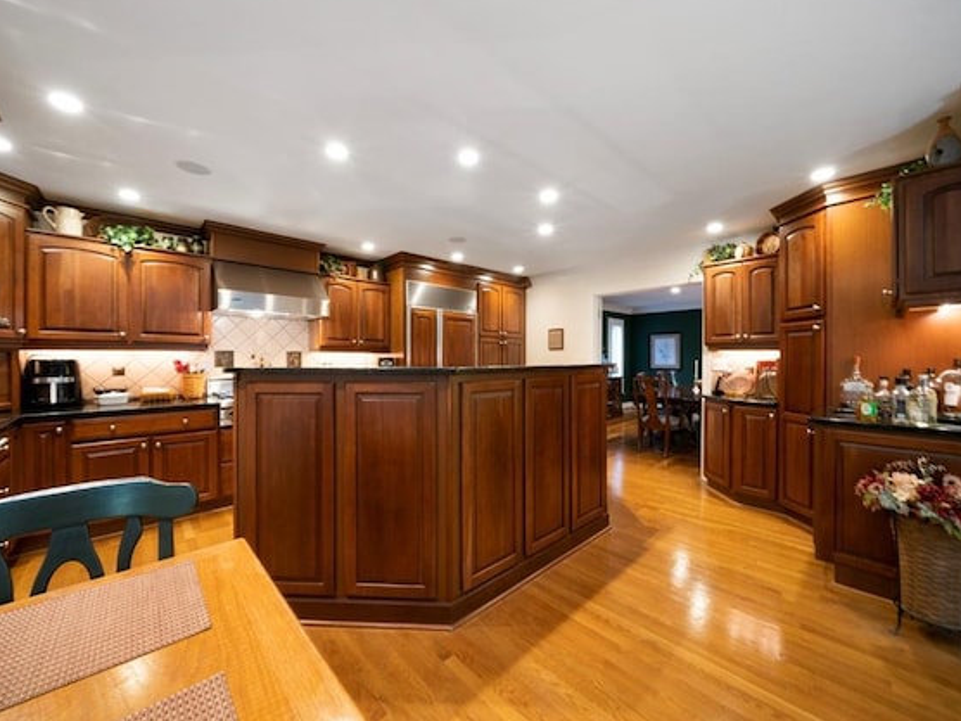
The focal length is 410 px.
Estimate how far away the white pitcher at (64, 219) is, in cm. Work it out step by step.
Edge pixels: (39, 214), (85, 222)
Physical size ≈ 35.9 cm
Apparent size = √((85 - 39)² + (222 - 214)²) = 47 px
Depth = focal length · physical size / apparent size = 410 · 35.9 / 47 = 313.2 cm
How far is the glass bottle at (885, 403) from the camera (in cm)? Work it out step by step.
Edge pixels: (882, 376), (886, 424)
Physical size ≈ 28.9 cm
Apparent size = √((886 - 882)² + (424 - 376)²) = 48 px
Depth = focal length · physical size / apparent size = 410 · 28.9 / 48 = 246.9 cm
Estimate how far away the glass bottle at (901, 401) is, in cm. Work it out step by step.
Edge pixels: (901, 373), (901, 423)
Physical size ≈ 28.8 cm
Apparent size = 423 - 373 = 50 px
Depth = focal length · physical size / apparent size = 410 · 28.8 / 50 = 236.2 cm
